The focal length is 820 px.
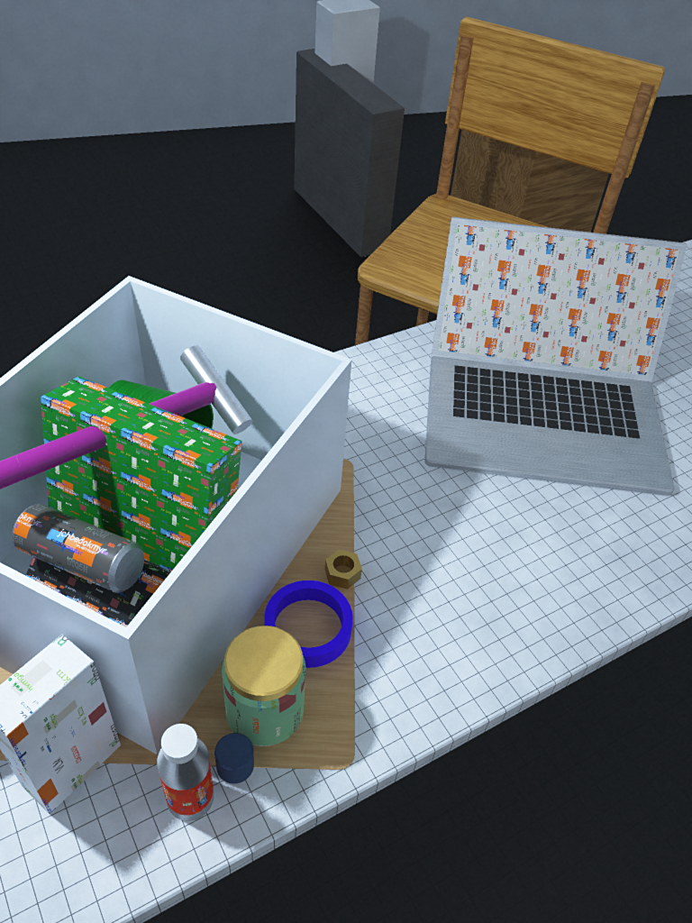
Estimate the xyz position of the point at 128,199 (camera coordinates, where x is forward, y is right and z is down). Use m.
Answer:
(2.728, -0.723, -0.869)

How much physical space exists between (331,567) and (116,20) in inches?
99.55

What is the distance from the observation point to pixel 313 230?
2.670 metres

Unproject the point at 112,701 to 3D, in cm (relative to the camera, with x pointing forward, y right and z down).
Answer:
(77.3, -22.0, 22.6)

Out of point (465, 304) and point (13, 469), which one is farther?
point (465, 304)

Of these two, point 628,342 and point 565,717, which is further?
point 565,717

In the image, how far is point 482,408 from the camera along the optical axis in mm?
1173

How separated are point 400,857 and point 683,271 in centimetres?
113.0

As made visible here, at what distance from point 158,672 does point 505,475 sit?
555mm

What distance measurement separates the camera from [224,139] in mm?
3059

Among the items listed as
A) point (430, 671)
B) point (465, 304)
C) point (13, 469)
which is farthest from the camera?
point (465, 304)

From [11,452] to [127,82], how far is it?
2450 mm

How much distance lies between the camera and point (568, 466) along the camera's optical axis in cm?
110.7

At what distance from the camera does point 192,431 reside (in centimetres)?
84.3

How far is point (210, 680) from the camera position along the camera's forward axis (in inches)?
34.38

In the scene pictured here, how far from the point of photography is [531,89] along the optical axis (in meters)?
1.700

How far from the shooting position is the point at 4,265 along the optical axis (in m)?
2.435

